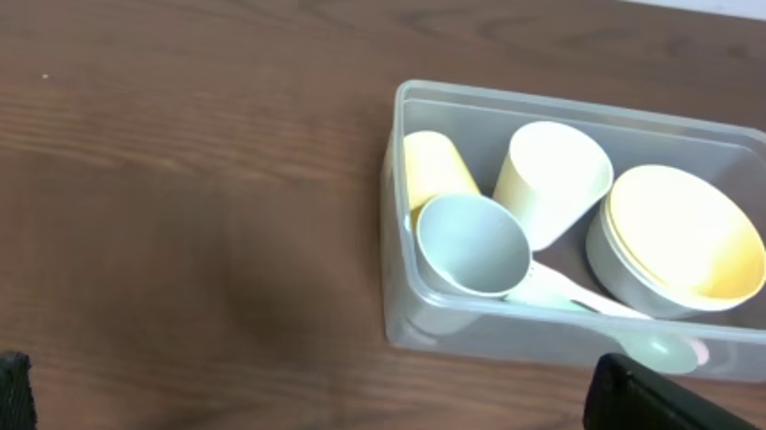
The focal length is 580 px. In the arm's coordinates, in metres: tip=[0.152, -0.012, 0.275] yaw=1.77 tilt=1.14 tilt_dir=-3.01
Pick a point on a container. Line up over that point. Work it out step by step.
Container: pixel (745, 350)
Where the gripper would land: below the image
Gap right in the image: about 0.308 m
Gap up in the image: about 0.110 m
Image right, in the arm's axes = (cos(yaw), sin(yaw)) = (cos(1.77), sin(1.77)) = (-0.198, 0.980)
Image up, in the arm's axes = (-sin(yaw), cos(yaw)) = (-0.980, -0.198)
Move = gap right * image right + gap up * image up = 0.308 * (-0.198, 0.980) + 0.110 * (-0.980, -0.198) = (-0.169, 0.280) m
Goal = tip + move = (0.152, -0.012) + (-0.169, 0.280) = (-0.017, 0.268) m
Distance to move = sqrt((-0.169)^2 + 0.280^2) = 0.327 m
Lined up to begin with (within 0.02 m)? 0.327 >= 0.02, so no
